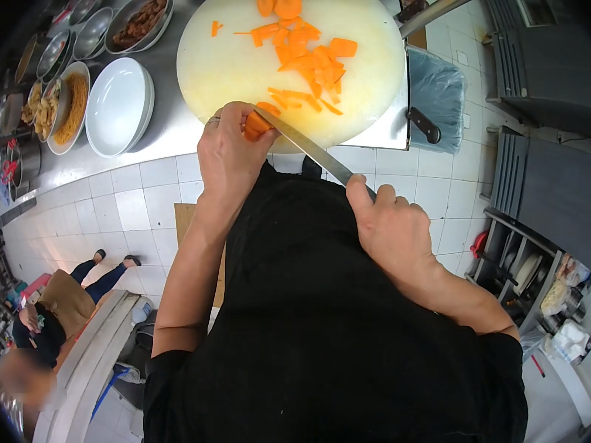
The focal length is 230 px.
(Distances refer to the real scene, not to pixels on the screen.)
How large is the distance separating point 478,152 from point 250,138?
1648 mm

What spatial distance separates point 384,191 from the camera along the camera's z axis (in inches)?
10.60

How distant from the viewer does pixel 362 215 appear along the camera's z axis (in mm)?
251

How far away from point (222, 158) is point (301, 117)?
0.466ft

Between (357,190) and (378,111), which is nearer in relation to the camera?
(357,190)

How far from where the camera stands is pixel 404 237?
22.8 centimetres

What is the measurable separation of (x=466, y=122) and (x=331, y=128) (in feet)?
4.72

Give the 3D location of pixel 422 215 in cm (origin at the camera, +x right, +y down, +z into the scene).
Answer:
(14.3, -0.8, 22.8)

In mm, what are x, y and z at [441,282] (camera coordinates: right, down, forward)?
(172, 70, 220)

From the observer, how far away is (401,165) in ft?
3.99

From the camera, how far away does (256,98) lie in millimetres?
300

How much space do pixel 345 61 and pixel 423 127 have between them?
7.34 inches

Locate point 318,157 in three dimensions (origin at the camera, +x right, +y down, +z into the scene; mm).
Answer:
(29, -83, 286)

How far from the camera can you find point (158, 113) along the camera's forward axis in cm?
37.4

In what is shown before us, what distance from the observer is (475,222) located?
1.30m

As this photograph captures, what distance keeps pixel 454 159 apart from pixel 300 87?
4.586 feet

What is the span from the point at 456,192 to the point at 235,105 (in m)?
1.54

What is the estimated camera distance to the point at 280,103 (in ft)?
0.99

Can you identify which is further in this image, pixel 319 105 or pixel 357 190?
pixel 319 105

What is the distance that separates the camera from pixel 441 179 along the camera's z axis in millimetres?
1233
